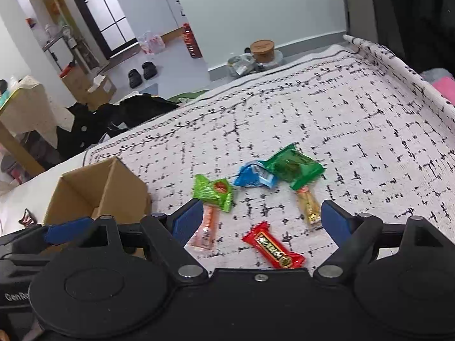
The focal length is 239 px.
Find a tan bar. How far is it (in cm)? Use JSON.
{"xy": [308, 203], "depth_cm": 25.6}
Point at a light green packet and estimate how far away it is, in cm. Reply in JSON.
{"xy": [212, 192], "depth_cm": 28.8}
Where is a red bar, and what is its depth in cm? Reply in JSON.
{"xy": [273, 246], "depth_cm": 22.9}
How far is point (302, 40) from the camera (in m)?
1.34
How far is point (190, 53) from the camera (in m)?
1.66
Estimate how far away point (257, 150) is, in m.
0.34
